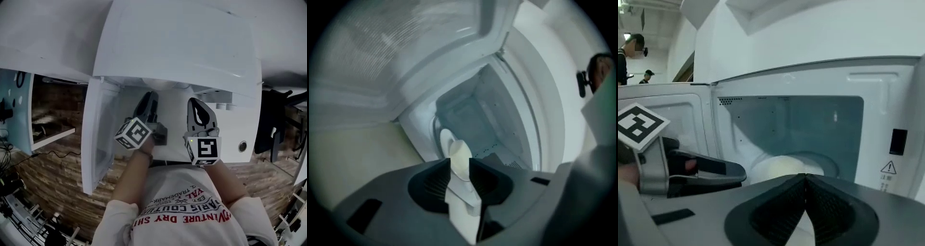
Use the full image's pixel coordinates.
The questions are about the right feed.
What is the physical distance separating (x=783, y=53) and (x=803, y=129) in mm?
320

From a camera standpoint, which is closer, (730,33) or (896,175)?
(896,175)

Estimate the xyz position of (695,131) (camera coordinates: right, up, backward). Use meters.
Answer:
(-0.159, -0.020, -0.262)

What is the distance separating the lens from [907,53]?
0.178m

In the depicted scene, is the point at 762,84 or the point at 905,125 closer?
the point at 905,125

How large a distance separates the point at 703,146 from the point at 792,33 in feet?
1.601

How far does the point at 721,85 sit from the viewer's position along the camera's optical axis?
0.250m

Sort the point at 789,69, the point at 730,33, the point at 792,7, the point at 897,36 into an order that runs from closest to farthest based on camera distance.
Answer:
the point at 789,69 < the point at 897,36 < the point at 792,7 < the point at 730,33

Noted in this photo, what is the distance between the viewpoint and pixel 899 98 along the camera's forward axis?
0.059 meters

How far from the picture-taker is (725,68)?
0.607 m

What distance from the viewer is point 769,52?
1.763ft

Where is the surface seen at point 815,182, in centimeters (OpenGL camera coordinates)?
(3.2, -4.8, -9.3)

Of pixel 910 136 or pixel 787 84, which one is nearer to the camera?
pixel 910 136

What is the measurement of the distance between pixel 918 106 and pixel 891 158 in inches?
1.85

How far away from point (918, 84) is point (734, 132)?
34.7 cm

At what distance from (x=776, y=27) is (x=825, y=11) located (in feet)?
0.781

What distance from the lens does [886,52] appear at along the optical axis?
0.219 meters

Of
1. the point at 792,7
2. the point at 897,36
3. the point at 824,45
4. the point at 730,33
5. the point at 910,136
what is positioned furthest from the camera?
the point at 730,33

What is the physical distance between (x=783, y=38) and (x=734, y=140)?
1.440ft

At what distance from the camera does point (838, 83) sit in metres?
0.093

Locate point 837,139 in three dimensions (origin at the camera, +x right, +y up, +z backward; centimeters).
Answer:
(19.1, -5.2, -33.8)

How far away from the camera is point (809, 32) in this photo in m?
0.380

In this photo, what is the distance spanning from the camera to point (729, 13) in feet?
1.781
